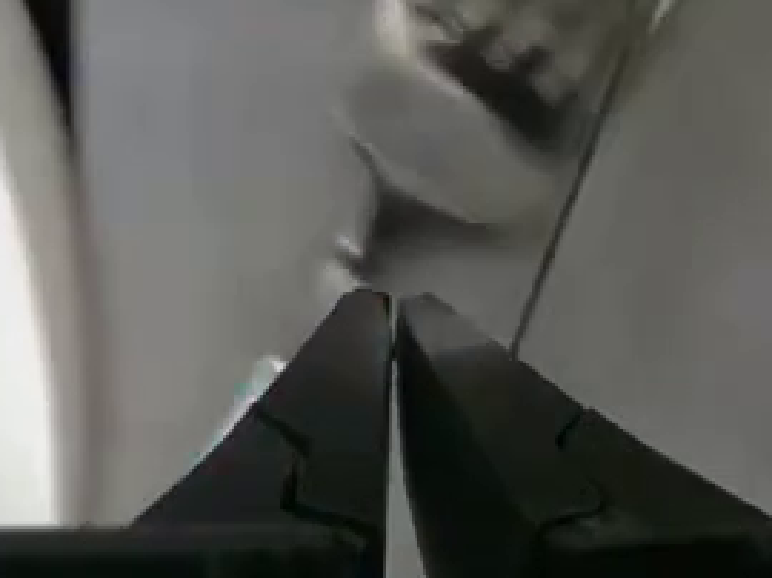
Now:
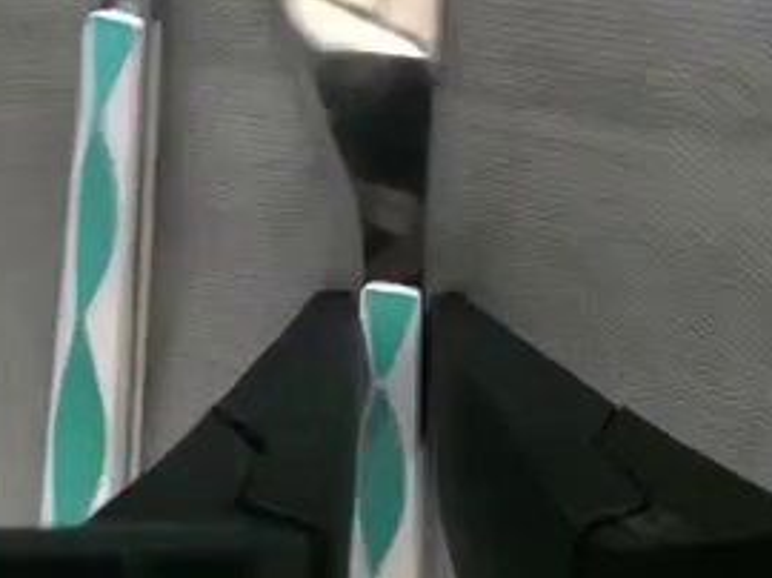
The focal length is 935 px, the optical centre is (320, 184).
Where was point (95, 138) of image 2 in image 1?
hidden
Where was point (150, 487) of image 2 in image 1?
on the gripper
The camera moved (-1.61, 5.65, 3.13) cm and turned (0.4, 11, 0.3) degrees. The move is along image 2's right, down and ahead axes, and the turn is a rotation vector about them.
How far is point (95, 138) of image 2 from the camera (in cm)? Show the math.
Same point in image 1: hidden, so can't triangulate
Estimated depth ≈ 10.3 cm
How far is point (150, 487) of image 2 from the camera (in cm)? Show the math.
Same point in image 1: it moves with the camera, so can't triangulate
Estimated depth ≈ 6.3 cm
